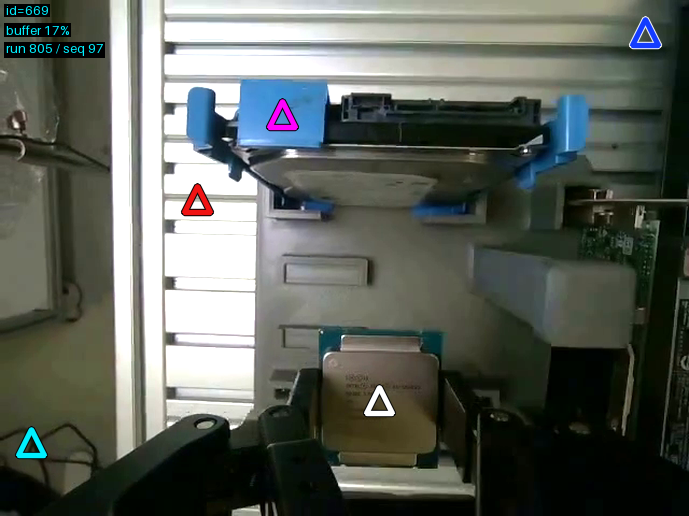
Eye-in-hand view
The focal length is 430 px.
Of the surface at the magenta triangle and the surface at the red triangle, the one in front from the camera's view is the surface at the magenta triangle.
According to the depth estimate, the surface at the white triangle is 14cm from the camera.
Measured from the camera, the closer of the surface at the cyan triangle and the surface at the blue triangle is the surface at the blue triangle.
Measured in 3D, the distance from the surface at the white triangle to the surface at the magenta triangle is 9cm.
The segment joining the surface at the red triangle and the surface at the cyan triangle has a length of 133cm.
